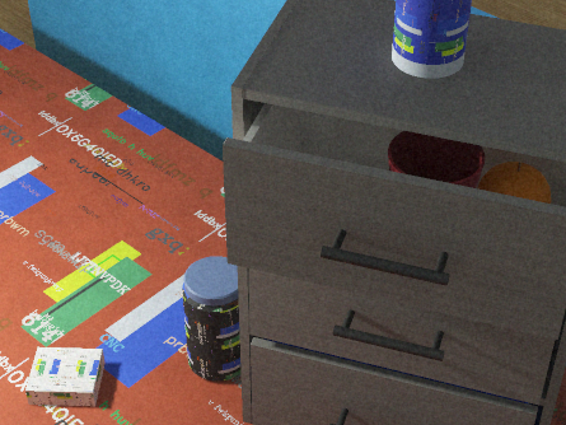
(1) Which one is deeper in the image, point column 295, row 307 or the box seen at column 65, row 377? Return JSON.
Solution: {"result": "box seen at column 65, row 377"}
(2) Which is nearest the camera out of point column 211, row 316 and point column 288, row 99? Return JSON.
Solution: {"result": "point column 288, row 99"}
(3) Less than 3 m from the camera: is that where the jar seen at column 213, row 318 is? Return JSON.
Solution: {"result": true}
(4) Point column 468, row 3 and point column 183, row 365: which one is nearer to the camera? Return JSON.
Solution: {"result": "point column 468, row 3"}
